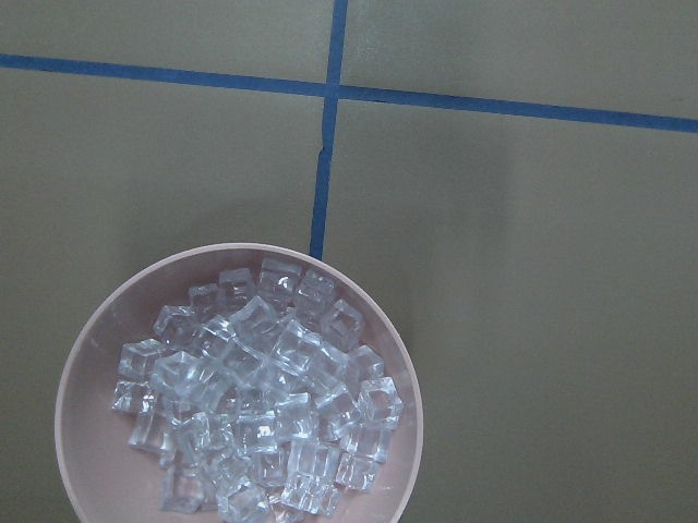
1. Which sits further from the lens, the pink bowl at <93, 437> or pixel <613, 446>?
pixel <613, 446>
